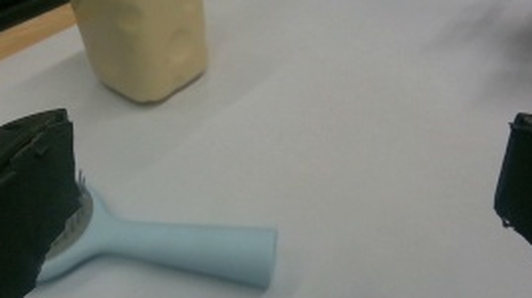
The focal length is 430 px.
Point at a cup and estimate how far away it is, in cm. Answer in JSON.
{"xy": [127, 48], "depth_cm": 31.8}
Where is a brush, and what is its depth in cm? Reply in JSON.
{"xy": [226, 253], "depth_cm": 22.9}
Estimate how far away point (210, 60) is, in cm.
40.6
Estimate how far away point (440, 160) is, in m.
0.30
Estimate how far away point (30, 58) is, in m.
0.42
